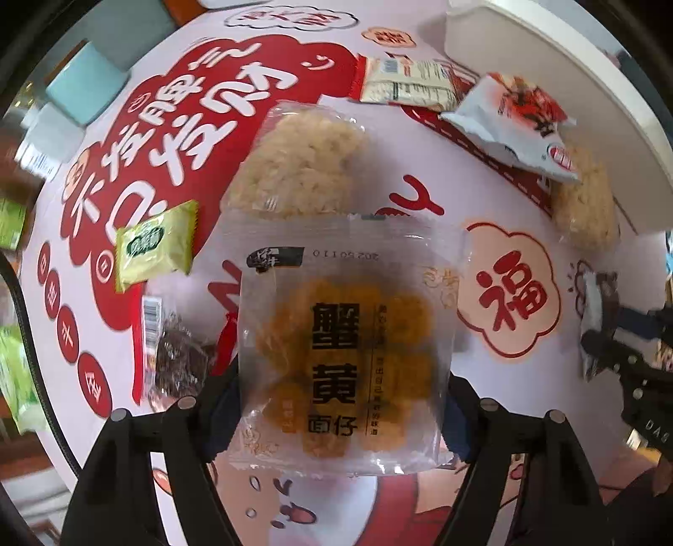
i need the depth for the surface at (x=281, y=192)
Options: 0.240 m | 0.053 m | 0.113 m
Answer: 0.113 m
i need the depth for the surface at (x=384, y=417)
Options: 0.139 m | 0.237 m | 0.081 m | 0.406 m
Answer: 0.081 m
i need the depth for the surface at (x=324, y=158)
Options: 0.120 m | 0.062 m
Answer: 0.120 m
